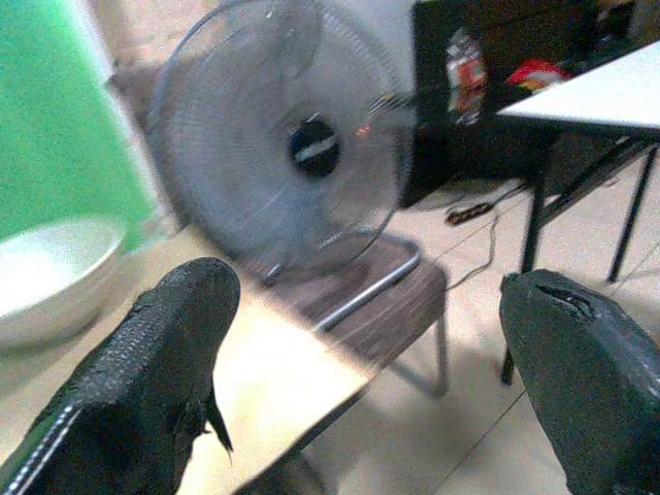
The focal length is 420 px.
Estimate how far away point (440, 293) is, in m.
0.811
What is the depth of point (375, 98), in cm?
68.0
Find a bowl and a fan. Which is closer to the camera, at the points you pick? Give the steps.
Bowl: at (58, 267), depth ≈ 42.4 cm
Fan: at (281, 144), depth ≈ 60.7 cm
Comparison: 42.4 < 60.7
Closer to the camera: bowl
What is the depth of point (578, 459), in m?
0.074
